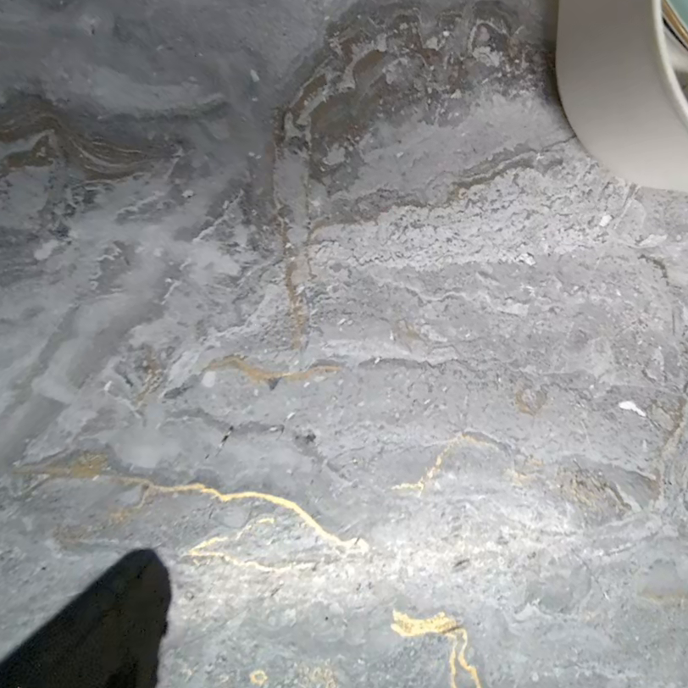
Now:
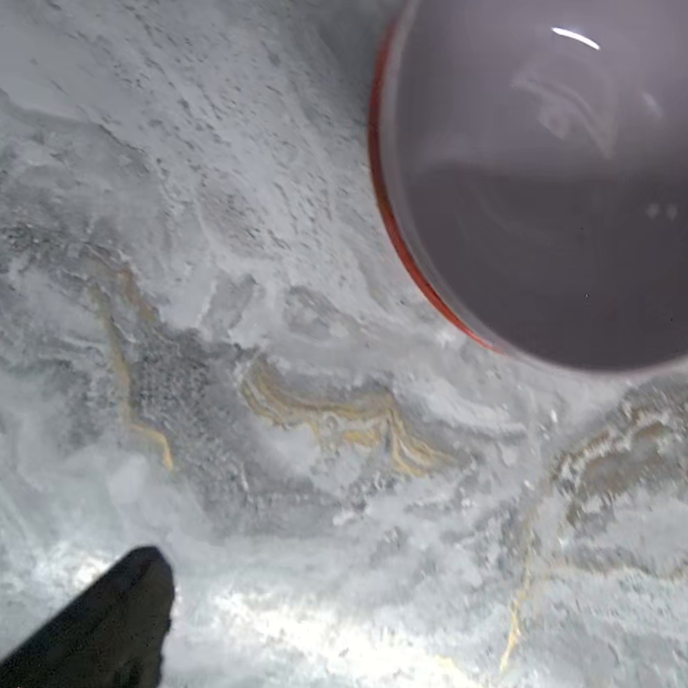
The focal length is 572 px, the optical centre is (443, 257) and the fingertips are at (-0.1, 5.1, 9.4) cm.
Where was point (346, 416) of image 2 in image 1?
[2, 140]
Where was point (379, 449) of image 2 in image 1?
[58, 165]
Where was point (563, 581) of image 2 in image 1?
[331, 241]
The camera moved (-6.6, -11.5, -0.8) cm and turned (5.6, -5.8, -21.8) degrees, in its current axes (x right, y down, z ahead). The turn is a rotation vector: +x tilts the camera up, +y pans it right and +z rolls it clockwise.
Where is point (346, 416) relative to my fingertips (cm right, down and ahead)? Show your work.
Match in image 1: (2, 140)
Lens distortion: small
Without the rotation = (2, 140) rotated by (-5.6, 5.8, 21.8) degrees = (153, 71)
Disparity in y = 71 - 416 = -345 px
Pixels from centre = 71 - 257 = -186 px
Depth = (focal length × move down - pixels from centre × move ahead) / disparity = (572 × (-11.5) - (-186) × (-0.8)) / (-345) = (-6578 - 148.8) / (-345) = -6726.8 / (-345) = 19.5 cm
Right of the camera ≈ -3.3 cm
Down from the camera ≈ 5.1 cm
Offset = (right, down, depth) - fingertips = (-3.3, 5.1, 19.5) - (-0.1, 5.1, 9.4) = (-3.2, 0.0, 10.1) cm
Is that point where the fingertips would close? no
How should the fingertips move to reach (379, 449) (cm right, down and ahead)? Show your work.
Match in image 1: (58, 165)
Lens distortion: small
Without the rotation = (58, 165) rotated by (-5.6, 5.8, 21.8) degrees = (188, 109)
Disparity in y = 109 - 449 = -340 px
Pixels from centre = 109 - 257 = -148 px
Depth = (focal length × move down - pixels from centre × move ahead) / disparity = (572 × (-11.5) - (-148) × (-0.8)) / (-340) = (-6578 - 118.4) / (-340) = -6696.4 / (-340) = 19.7 cm
Right of the camera ≈ -2.2 cm
Down from the camera ≈ 6.2 cm
Offset = (right, down, depth) - fingertips = (-2.2, 6.2, 19.7) - (-0.1, 5.1, 9.4) = (-2.1, 1.1, 10.3) cm
Is that point where the fingertips would close? no
